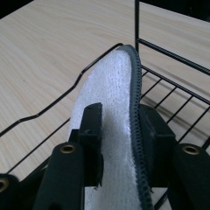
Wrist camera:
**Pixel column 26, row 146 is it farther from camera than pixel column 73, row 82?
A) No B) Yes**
A

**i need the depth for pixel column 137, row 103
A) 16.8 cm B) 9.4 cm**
B

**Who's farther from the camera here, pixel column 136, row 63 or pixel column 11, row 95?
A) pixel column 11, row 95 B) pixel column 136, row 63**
A

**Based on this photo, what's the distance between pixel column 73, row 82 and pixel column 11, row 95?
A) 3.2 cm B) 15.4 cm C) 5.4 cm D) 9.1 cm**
D

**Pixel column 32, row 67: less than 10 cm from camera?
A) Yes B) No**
B

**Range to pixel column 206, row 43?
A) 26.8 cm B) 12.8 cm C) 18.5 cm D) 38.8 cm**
A

